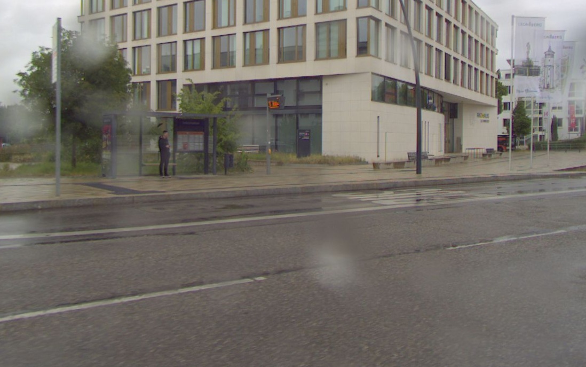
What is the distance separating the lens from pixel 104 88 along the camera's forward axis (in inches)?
852

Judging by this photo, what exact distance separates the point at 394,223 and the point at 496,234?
4.96 feet

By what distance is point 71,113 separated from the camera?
2100 cm

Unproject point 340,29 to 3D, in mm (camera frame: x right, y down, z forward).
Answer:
(3392, -10636, 37610)

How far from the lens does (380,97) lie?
127ft

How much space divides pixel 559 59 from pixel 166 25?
101 ft

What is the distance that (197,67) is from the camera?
4394 cm

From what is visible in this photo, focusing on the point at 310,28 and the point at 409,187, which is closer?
the point at 409,187

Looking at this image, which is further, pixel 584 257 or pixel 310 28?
pixel 310 28

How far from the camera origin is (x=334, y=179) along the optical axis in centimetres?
1475

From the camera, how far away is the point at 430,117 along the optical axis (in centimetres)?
5216

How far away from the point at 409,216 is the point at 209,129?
52.2 feet

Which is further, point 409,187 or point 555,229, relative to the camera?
point 409,187

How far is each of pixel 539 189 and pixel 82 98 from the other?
1620 cm

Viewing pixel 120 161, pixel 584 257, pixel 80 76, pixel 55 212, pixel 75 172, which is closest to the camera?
pixel 584 257

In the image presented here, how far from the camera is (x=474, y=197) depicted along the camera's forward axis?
491 inches

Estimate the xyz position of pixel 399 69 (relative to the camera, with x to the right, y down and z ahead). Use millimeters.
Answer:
(8353, -8669, 42135)

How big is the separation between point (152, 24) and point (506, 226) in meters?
43.3

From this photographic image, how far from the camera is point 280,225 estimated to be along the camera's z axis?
8.52m

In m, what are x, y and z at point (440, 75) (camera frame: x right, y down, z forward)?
(14.21, -10.15, 52.49)

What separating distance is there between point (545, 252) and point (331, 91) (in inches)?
1264

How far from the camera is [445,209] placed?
10.6 m

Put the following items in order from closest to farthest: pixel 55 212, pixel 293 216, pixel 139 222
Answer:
pixel 139 222 < pixel 293 216 < pixel 55 212
